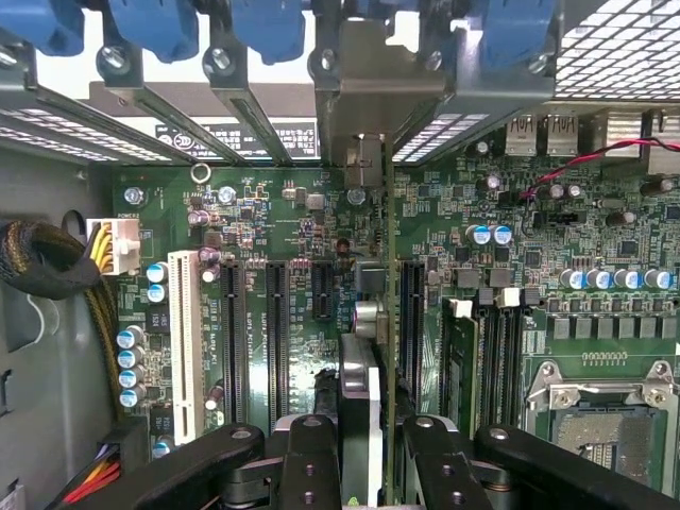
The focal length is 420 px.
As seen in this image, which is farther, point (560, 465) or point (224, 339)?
point (224, 339)

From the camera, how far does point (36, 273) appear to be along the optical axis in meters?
0.129

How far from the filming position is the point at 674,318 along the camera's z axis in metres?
0.193

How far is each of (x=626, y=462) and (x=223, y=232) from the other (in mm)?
224

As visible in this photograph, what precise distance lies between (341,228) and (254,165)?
0.048 metres

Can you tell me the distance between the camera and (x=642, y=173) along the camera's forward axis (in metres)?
0.167

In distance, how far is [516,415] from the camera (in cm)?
19.7

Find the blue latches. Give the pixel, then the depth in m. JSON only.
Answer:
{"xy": [266, 20], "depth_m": 0.068}

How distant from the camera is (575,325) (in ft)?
0.632

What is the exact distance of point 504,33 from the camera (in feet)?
0.232

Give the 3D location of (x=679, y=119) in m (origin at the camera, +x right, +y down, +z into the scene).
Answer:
(0.133, -0.055, 0.161)

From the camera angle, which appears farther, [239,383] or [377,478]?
[239,383]

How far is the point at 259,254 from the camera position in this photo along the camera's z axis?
0.627 feet

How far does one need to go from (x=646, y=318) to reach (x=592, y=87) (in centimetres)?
11.5

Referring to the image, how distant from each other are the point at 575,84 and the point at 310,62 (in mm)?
104

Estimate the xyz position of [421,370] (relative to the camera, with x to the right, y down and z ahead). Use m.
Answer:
(0.038, 0.051, 0.194)

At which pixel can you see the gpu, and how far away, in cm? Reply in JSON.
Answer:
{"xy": [364, 408], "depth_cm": 11.6}

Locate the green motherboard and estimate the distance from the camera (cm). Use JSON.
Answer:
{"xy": [266, 223], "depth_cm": 19.0}

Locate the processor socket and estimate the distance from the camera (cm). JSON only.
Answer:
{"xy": [605, 426], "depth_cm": 20.1}

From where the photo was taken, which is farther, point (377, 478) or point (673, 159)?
point (673, 159)

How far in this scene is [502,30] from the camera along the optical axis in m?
0.070
